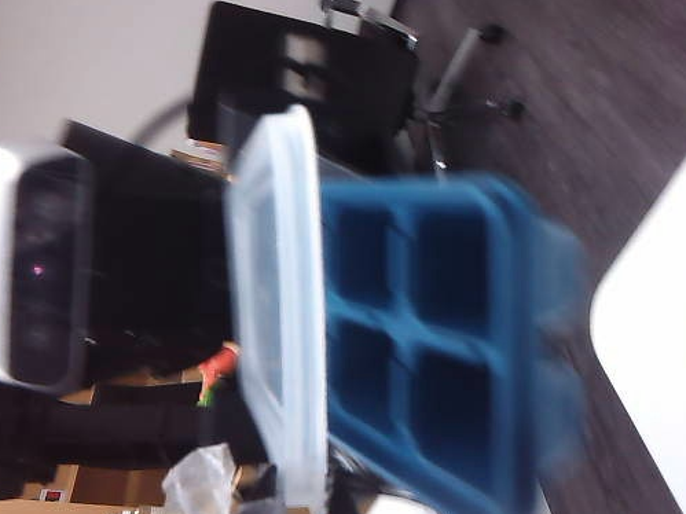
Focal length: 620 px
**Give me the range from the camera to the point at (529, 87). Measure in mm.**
approx. 1957 mm

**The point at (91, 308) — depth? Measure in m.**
approx. 0.211 m

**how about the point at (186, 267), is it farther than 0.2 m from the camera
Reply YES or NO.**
YES

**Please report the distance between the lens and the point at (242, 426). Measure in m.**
approx. 0.216 m

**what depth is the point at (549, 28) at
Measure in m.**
approx. 1.909 m

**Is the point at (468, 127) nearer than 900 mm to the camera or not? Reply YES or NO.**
NO

